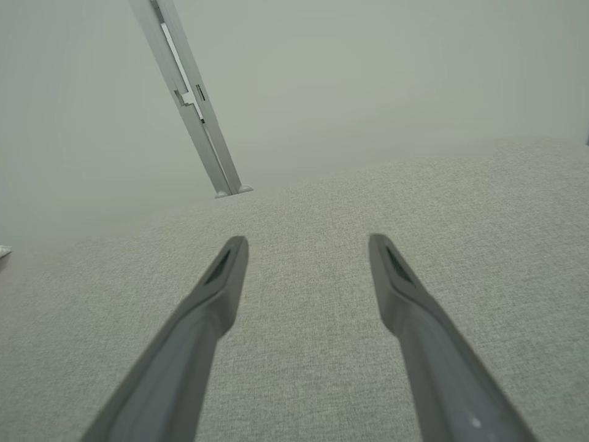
From this vantage point, how far off is the surface at (x=537, y=271)? 21.9 cm
Given the surface at (x=564, y=407) and the surface at (x=443, y=266), return the one closer to the camera. the surface at (x=564, y=407)
Let me check the distance from the surface at (x=66, y=49) to the surface at (x=554, y=66). 109.2 cm
How far apart, point to point, are the surface at (x=564, y=407) and the surface at (x=537, y=271)? 10.0 cm
